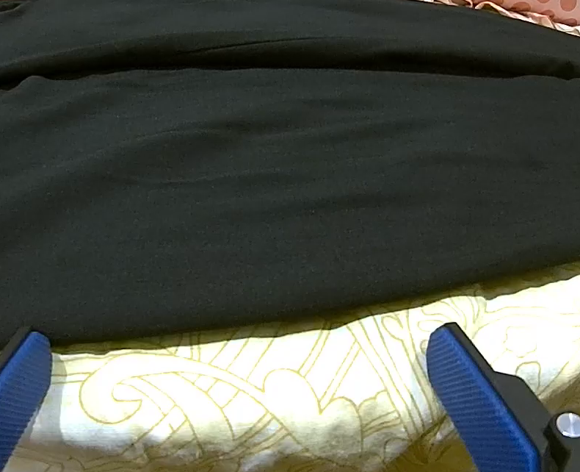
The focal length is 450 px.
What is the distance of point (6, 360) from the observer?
0.281 ft

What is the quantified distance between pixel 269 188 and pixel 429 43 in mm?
186

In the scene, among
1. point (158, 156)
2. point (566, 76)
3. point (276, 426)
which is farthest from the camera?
point (566, 76)

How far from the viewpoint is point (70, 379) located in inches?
4.11

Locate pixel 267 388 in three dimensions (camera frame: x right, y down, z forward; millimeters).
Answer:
(-5, 39, 111)

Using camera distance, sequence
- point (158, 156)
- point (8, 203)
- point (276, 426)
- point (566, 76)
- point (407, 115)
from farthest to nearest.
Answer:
point (566, 76) → point (407, 115) → point (158, 156) → point (8, 203) → point (276, 426)

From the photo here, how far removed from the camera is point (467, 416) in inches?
3.60

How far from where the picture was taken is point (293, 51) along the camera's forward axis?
0.258 meters

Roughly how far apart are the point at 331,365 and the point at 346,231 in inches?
1.73

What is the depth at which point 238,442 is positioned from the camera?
10.5 centimetres

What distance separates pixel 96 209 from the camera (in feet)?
0.458

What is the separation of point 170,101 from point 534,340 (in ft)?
0.600

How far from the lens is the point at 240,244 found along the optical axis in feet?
0.443

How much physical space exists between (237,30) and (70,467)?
0.252 m

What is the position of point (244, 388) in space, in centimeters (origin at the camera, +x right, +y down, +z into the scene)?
(-1.1, 3.9, 11.0)

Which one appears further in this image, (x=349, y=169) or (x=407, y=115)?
(x=407, y=115)

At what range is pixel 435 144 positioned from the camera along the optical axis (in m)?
0.191

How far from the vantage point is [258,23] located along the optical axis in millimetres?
283

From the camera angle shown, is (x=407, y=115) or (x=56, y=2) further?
(x=56, y=2)

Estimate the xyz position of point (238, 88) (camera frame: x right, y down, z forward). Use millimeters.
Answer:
(-25, -74, 220)

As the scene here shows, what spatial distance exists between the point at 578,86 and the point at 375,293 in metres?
0.274

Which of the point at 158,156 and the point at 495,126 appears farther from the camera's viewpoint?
the point at 495,126

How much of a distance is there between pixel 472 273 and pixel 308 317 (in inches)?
2.13
